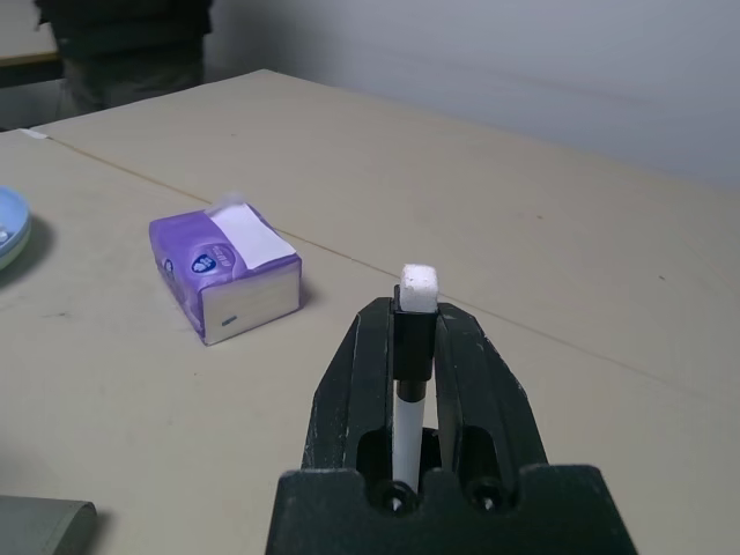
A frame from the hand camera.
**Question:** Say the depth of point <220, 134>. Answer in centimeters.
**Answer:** 77.5 cm

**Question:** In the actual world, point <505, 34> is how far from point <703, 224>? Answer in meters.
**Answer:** 0.718 m

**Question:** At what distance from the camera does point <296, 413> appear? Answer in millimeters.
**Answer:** 343 mm

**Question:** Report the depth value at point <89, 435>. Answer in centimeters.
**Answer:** 30.9 cm

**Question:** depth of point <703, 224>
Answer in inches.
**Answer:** 27.2 in

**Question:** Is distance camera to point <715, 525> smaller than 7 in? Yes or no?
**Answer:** No

